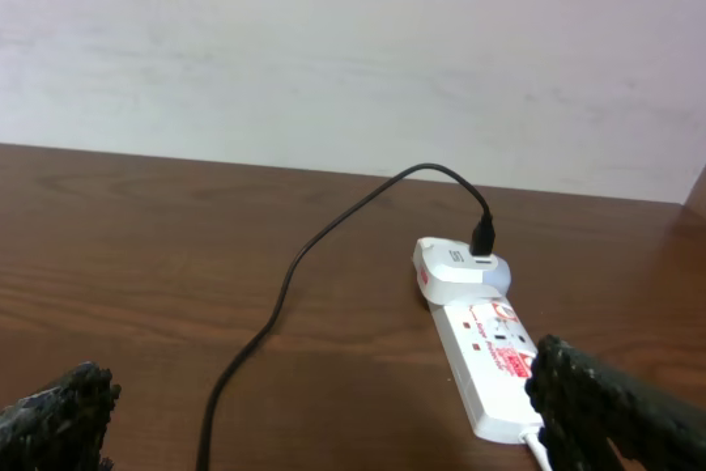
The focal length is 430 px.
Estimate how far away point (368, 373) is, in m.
0.309
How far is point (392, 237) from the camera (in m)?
0.480
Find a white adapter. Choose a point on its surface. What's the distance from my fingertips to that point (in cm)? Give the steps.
Where the fingertips would meet: pixel (303, 389), depth ≈ 9.5 cm
White adapter: pixel (463, 280), depth ≈ 33.3 cm
Ahead = object depth - fingertip depth = 33.3 - 9.5 = 23.8 cm
Right of the fingertips ≈ 12.5 cm
Down from the fingertips ≈ 0.2 cm
Straight-line distance = √(ahead² + right² + down²) = √(23.8² + 12.5² + 0.2²) = 26.9 cm
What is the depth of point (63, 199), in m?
0.492
